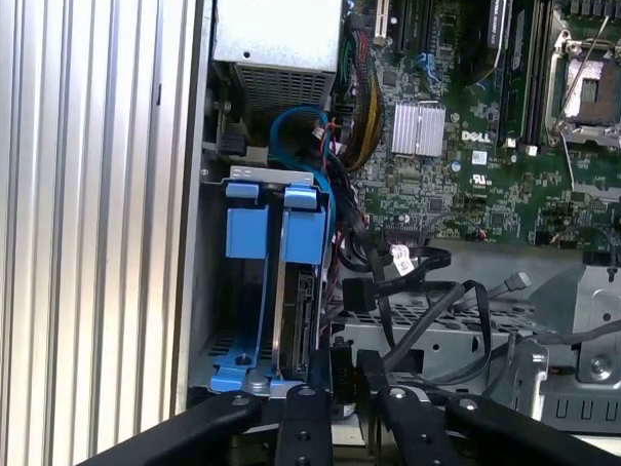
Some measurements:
Input: Depth of the spot at (x=556, y=462) from the viewer? Answer in a sentence.
Output: The depth at the spot at (x=556, y=462) is 80 mm.
Input: What's the extra depth of the spot at (x=67, y=24) beyond the spot at (x=487, y=70)? Answer in a sentence.
Output: The difference in camera distance, the spot at (x=67, y=24) minus the spot at (x=487, y=70), is 64 mm.
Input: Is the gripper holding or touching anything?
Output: Its black fingers are close to the lower end of the drive bay, but it isn't clear whether they are touching or holding anything.
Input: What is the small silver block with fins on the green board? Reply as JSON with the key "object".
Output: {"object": "heat sink"}
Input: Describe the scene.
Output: The photo looks down into an open computer case, with a green Dell circuit board at the upper right and a metal box at the top. Blue plastic drive-bay parts and a tangle of mostly black cables fill the middle, and a ridged silver surface lies along the left. Black gripper parts reach in from the bottom edge.
Input: How far away from the viewer does the spot at (x=332, y=54) sit? Answer in a sentence.
Output: The distance between the lens and the spot at (x=332, y=54) is 205 mm.
Input: Tell me the distance between the camera and the silver-grey disk @ (x=296, y=309). Answer in a sentence.
Output: The silver-grey disk @ (x=296, y=309) appears at a camera distance of 216 mm.
